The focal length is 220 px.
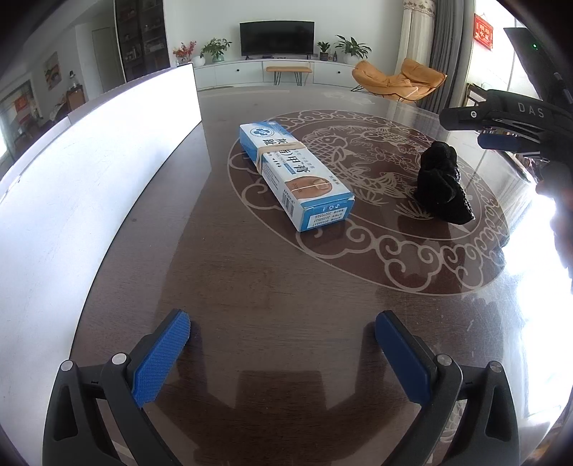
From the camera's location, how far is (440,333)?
11.0 cm

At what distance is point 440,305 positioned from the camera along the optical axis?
0.398 feet

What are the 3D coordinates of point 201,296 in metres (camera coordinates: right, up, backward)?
(-0.049, -0.029, -0.129)

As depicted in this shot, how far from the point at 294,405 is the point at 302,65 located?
9.575 ft

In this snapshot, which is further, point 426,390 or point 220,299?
point 220,299

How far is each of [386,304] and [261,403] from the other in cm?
9.4

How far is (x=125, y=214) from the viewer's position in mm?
169

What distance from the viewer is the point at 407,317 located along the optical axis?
0.389 ft

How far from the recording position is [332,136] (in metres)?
0.254

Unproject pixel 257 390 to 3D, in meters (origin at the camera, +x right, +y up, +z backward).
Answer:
(-0.012, -0.073, -0.097)

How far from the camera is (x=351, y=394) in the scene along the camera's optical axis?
95mm

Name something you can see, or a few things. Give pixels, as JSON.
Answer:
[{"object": "white board", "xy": [89, 186]}]

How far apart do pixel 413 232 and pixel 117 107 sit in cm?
27.2

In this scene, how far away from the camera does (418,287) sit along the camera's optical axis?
131 millimetres

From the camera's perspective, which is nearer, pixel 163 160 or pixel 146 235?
pixel 146 235

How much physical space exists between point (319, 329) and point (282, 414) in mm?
52

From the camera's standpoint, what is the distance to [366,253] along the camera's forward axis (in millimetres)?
147

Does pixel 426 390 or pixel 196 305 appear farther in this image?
pixel 196 305
